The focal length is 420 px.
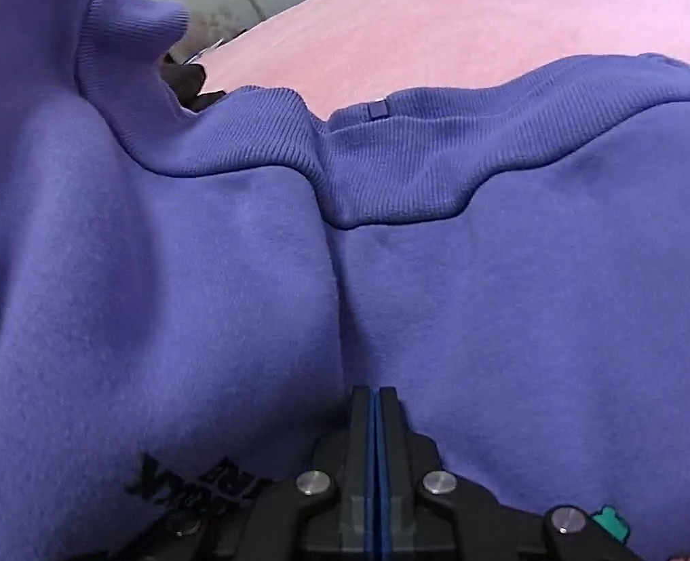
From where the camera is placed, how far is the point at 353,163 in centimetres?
16.0

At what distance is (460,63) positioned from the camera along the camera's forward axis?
0.841ft

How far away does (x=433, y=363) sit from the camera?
0.110 meters

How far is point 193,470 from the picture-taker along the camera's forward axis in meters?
0.072

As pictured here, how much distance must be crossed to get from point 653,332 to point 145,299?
114 millimetres

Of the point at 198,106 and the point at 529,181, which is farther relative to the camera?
the point at 198,106

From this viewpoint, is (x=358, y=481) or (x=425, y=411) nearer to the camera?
(x=358, y=481)

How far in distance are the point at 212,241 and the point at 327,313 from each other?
0.117ft

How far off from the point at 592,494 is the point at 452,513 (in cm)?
3.4

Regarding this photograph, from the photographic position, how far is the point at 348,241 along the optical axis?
14.3 cm

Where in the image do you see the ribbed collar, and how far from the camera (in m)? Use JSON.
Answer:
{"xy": [357, 165], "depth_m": 0.159}

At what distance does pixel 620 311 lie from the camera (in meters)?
0.084

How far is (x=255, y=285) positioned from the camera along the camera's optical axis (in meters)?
0.099

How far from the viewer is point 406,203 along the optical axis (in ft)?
0.461

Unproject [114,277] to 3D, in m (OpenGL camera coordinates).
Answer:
(-0.047, 0.001, -0.075)

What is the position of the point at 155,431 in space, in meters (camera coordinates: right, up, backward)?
(-0.034, -0.027, -0.065)

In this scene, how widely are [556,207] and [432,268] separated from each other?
4.2 cm

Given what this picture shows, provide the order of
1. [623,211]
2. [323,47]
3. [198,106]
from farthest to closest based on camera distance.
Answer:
[323,47]
[198,106]
[623,211]
